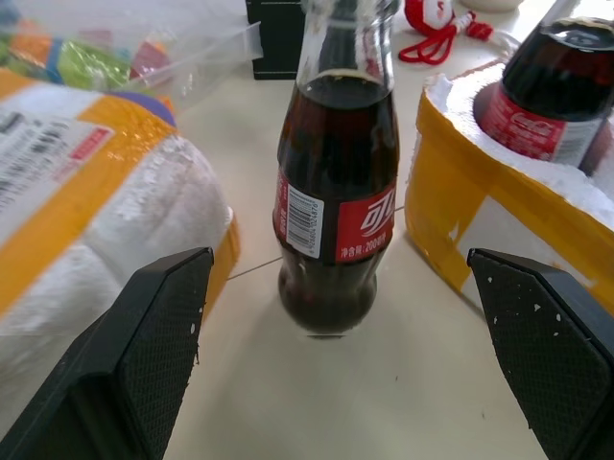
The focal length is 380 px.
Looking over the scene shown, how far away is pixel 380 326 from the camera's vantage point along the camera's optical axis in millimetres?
223

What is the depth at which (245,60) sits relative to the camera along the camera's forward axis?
1.198 feet

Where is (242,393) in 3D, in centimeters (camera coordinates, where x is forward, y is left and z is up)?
(19.8, 3.4, -8.6)

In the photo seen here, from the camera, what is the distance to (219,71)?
14.49 inches

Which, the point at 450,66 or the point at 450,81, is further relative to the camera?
the point at 450,66

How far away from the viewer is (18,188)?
0.486 feet

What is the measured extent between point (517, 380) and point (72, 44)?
1.257 ft

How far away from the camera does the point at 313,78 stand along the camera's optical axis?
4.76 inches

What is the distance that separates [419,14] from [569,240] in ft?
1.27

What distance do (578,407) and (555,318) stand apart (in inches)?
0.59

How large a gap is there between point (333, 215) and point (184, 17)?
1.063ft

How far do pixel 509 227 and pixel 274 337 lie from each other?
13.5 cm

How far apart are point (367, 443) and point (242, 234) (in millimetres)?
149

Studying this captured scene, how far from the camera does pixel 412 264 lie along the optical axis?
248 mm

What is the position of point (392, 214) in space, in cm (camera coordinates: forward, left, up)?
(15.7, -3.6, 0.7)

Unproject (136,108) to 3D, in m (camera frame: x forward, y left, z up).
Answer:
(0.181, 0.082, 0.060)

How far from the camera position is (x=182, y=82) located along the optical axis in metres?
0.33

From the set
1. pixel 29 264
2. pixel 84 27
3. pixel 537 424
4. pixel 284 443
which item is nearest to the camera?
pixel 537 424

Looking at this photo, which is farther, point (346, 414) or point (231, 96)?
point (231, 96)

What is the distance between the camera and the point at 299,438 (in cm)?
18.6

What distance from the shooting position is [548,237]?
0.15 metres

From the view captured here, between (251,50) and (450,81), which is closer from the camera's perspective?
(450,81)

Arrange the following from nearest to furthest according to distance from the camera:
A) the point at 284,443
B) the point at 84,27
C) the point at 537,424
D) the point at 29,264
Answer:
the point at 537,424 → the point at 29,264 → the point at 284,443 → the point at 84,27
